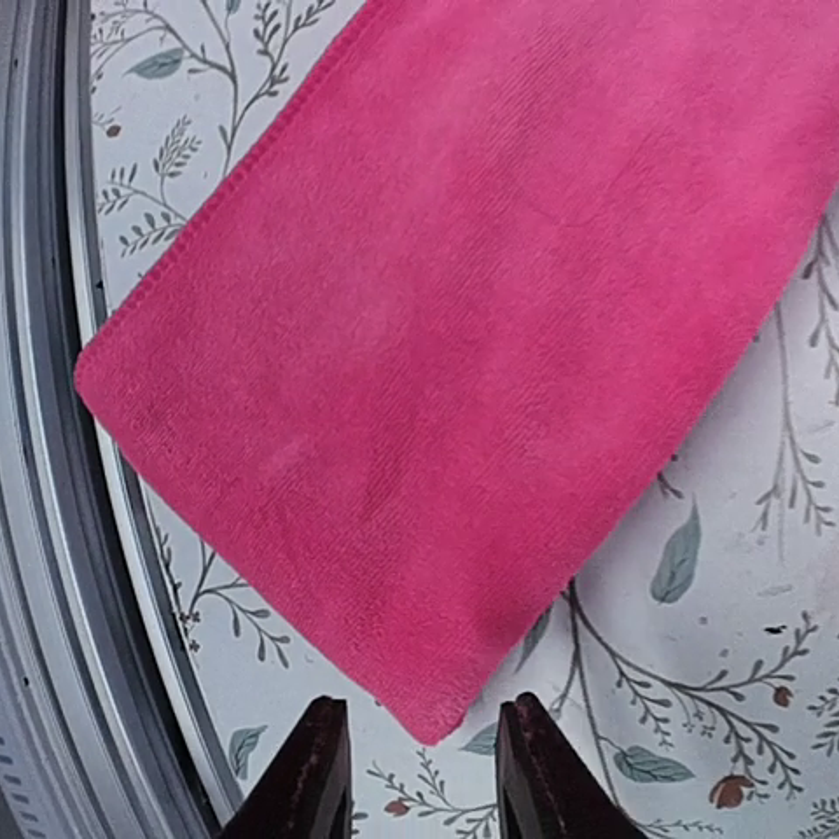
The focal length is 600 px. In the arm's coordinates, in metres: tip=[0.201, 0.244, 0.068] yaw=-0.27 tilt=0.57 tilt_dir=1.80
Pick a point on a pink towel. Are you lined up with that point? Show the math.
Pink towel: at (437, 331)
Going straight down, the gripper lands at: (481, 633)
Gap right in the image ~ -0.009 m
Gap up in the image ~ 0.075 m
Image right, in the arm's axes = (cos(yaw), sin(yaw)) = (cos(-0.27), sin(-0.27)) = (0.964, -0.267)
Image up, in the arm's axes = (-sin(yaw), cos(yaw)) = (0.267, 0.964)
Move = gap right * image right + gap up * image up = -0.009 * (0.964, -0.267) + 0.075 * (0.267, 0.964) = (0.011, 0.075) m
Goal = tip + move = (0.201, 0.244) + (0.011, 0.075) = (0.212, 0.319) m
Length of the move = sqrt(0.011**2 + 0.075**2) = 0.076 m
Lined up (within 0.02 m)? 0.076 >= 0.02, so no
